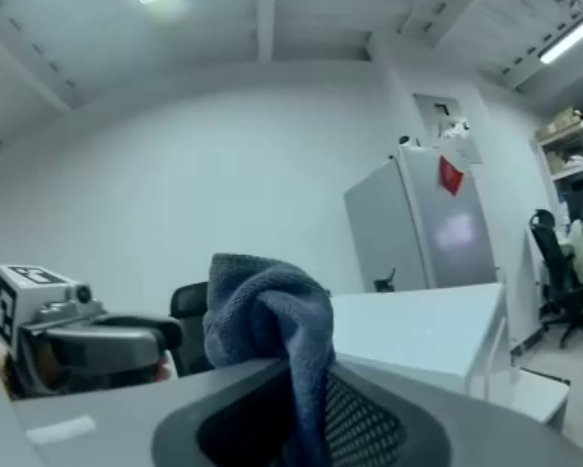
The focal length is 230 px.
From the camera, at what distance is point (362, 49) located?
170.5cm

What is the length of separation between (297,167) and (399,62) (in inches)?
47.27

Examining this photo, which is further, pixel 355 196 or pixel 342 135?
pixel 342 135

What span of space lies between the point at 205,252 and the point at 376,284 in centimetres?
99.9

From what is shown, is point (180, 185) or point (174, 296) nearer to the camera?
point (174, 296)

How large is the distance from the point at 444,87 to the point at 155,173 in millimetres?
2265

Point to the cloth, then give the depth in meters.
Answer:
(276, 314), 0.099 meters

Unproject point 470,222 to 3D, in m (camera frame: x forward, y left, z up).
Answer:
(0.896, -0.842, 0.063)

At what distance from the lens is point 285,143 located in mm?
1482

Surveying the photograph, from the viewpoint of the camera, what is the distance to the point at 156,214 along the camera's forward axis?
1.353m

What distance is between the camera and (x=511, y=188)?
1.376 meters

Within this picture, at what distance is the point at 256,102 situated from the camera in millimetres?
1511

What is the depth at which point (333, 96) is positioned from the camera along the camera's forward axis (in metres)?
1.573

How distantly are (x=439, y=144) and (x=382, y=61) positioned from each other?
2.843 feet

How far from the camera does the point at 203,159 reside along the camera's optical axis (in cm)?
142.3

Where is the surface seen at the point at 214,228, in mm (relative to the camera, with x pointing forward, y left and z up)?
(1368, 471, 34)

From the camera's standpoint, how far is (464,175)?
0.912m

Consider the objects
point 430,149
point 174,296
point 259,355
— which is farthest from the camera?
point 174,296
